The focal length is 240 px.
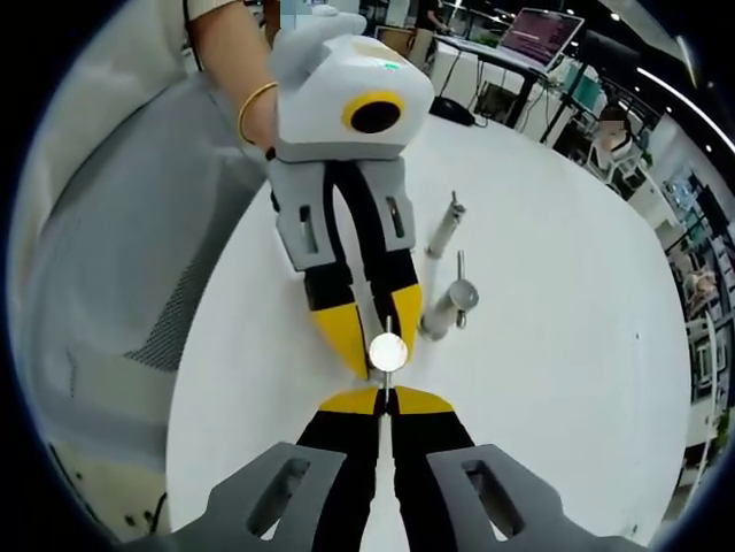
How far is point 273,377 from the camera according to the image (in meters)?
0.158

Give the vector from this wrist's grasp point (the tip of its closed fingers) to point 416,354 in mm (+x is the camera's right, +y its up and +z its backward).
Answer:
(24, 5, -55)

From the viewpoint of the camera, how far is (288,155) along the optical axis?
10.0 cm

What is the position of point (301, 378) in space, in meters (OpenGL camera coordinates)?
(-0.057, -0.071, -0.161)

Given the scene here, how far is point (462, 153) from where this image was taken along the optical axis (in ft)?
1.069

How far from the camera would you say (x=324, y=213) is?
12.0 cm

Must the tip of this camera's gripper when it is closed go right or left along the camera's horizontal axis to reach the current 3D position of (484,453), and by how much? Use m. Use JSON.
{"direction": "right", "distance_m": 0.025}

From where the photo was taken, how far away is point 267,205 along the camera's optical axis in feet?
0.753

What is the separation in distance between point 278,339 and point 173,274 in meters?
0.150

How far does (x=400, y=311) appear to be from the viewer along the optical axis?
137mm

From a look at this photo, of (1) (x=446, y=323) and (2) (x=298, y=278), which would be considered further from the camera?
(2) (x=298, y=278)

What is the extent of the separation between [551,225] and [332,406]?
1.167ft

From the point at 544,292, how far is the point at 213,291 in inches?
13.13

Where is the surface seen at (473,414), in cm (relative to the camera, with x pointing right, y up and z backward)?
(7.4, -10.6, -16.2)

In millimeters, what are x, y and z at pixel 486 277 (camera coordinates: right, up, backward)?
(104, 3, -222)

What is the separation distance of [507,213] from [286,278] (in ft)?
0.878

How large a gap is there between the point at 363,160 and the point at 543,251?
0.251 m

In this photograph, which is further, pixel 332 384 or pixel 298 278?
pixel 298 278

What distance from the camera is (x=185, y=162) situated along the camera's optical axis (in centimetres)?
16.9

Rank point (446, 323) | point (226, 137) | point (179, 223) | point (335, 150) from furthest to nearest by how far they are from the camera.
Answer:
point (226, 137), point (179, 223), point (446, 323), point (335, 150)

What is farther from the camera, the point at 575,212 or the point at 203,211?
the point at 575,212

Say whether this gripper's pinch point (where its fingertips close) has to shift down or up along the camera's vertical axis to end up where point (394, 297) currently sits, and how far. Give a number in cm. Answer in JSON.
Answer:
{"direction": "up", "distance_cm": 5.3}

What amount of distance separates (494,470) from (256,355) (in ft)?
0.565

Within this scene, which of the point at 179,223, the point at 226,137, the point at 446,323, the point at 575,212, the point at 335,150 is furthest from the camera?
the point at 575,212

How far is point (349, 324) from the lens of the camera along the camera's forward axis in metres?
0.126

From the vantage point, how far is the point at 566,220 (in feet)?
0.979

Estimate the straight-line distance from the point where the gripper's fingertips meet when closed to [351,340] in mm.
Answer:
35
